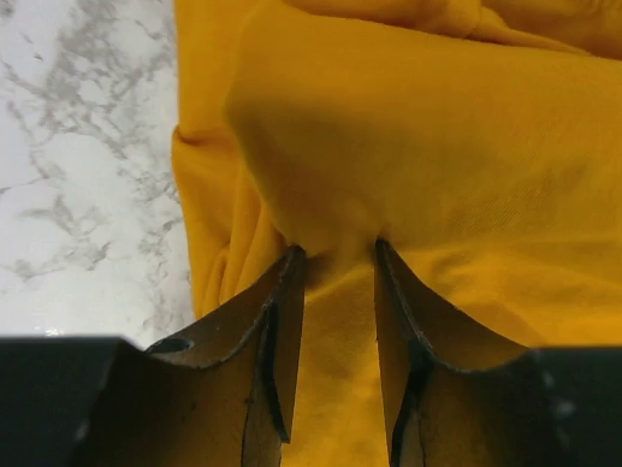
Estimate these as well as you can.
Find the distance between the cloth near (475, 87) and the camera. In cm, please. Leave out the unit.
13.2

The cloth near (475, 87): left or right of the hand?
right

